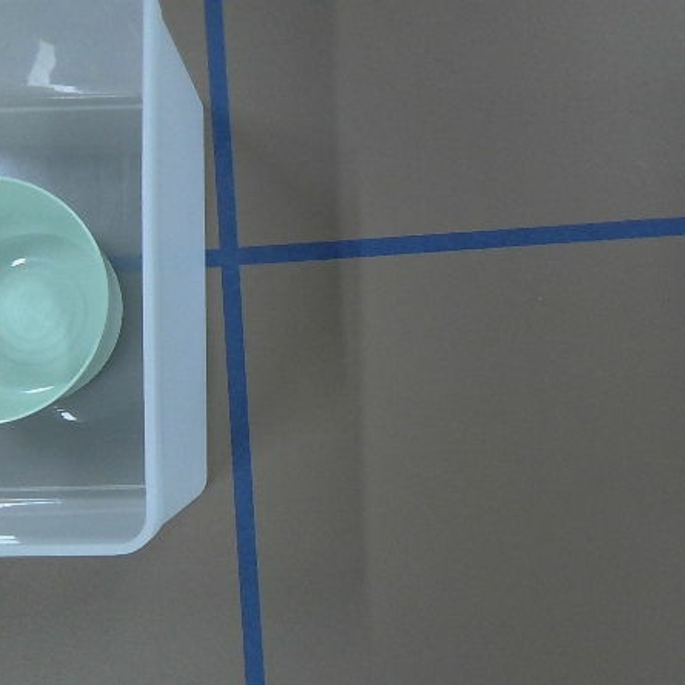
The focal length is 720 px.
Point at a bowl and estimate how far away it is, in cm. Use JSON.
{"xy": [25, 285], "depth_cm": 38.3}
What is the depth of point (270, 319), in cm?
38.4
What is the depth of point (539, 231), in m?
0.387
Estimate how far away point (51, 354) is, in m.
0.381
